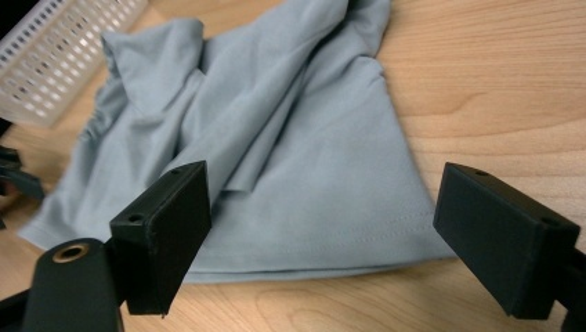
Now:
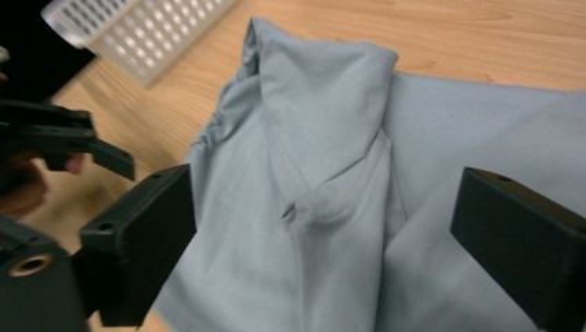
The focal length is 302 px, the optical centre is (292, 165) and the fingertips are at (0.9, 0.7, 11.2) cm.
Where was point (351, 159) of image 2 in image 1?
[174, 93]
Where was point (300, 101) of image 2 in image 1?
[147, 76]
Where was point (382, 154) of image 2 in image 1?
[195, 82]
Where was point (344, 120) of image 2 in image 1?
[169, 71]
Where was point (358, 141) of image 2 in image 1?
[177, 80]
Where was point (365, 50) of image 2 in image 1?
[173, 22]
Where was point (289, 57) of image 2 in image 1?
[132, 49]
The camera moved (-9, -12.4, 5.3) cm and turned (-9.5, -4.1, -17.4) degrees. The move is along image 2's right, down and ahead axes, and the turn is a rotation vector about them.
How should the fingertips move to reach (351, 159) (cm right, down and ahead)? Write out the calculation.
Match in image 1: (174, 93)
Lens distortion: small
With the camera's turn undone = (174, 93) rotated by (9.5, 4.1, 17.4) degrees = (227, 10)
Parallax in y = 10 − 159 = -149 px
Pixels from centre = 10 − 165 = -155 px
Depth = (focal length × move down − pixels from centre × move ahead) / parallax = (302 × (-12.4) − (-155) × 5.3) / (-149) = (-3744.8 − (-821.5)) / (-149) = -2923.3 / (-149) = 19.6 cm
Right of the camera = (x − centre x) × depth / focal length = (351 − 292) × 19.6 / 302 = 3.8 cm
Down from the camera = (y − centre y) × depth / focal length = (159 − 165) × 19.6 / 302 = -0.4 cm
From the fingertips = (right, down, depth) − fingertips = (3.8, -0.4, 19.6) − (0.9, 0.7, 11.2) = (2.9, -1.1, 8.4) cm
Would closing now pinch that exact spot? no
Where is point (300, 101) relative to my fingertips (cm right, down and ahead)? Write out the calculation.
Match in image 1: (147, 76)
Lens distortion: small
With the camera's turn undone = (147, 76) rotated by (9.5, 4.1, 17.4) degrees = (205, -17)
Parallax in y = -17 − 101 = -118 px
Pixels from centre = -17 − 165 = -182 px
Depth = (focal length × move down − pixels from centre × move ahead) / parallax = (302 × (-12.4) − (-182) × 5.3) / (-118) = (-3744.8 − (-964.6)) / (-118) = -2780.2 / (-118) = 23.6 cm
Right of the camera = (x − centre x) × depth / focal length = (300 − 292) × 23.6 / 302 = 0.6 cm
Down from the camera = (y − centre y) × depth / focal length = (101 − 165) × 23.6 / 302 = -5.0 cm
From the fingertips = (right, down, depth) − fingertips = (0.6, -5.0, 23.6) − (0.9, 0.7, 11.2) = (-0.3, -5.7, 12.4) cm
Would closing now pinch that exact spot? no
